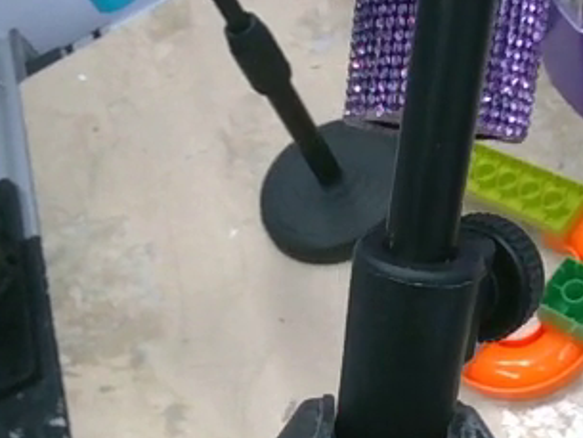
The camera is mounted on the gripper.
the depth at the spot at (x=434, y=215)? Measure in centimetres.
~11.5 centimetres.
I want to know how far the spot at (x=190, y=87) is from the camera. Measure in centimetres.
~69.4 centimetres.
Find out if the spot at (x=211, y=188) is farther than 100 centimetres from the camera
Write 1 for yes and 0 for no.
0
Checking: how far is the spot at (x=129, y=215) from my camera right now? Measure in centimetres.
~63.6 centimetres.
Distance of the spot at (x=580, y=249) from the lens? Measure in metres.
~0.450 metres.
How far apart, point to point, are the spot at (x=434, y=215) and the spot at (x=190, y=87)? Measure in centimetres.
~59.6 centimetres.
